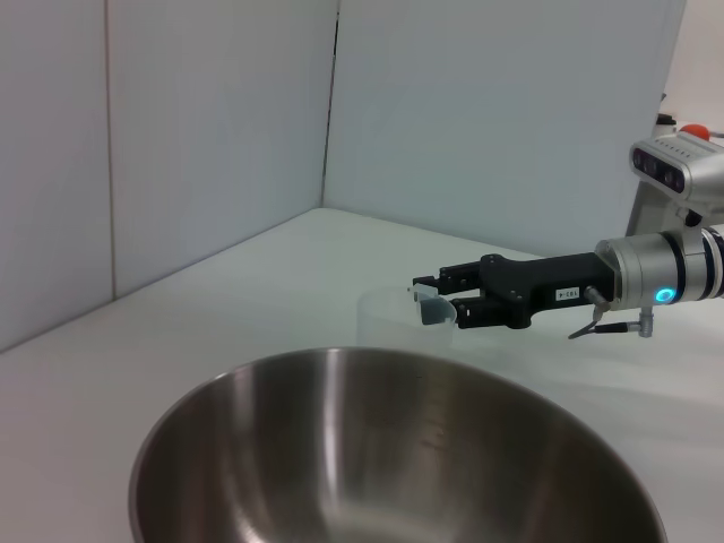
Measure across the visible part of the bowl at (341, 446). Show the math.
Real span ~ 21.3 cm
Edge pixels: (143, 445), (606, 445)
Span in the image = 606 - 143 = 463 px
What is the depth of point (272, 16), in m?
0.748
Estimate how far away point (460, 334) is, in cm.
62.8
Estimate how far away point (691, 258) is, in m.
0.482
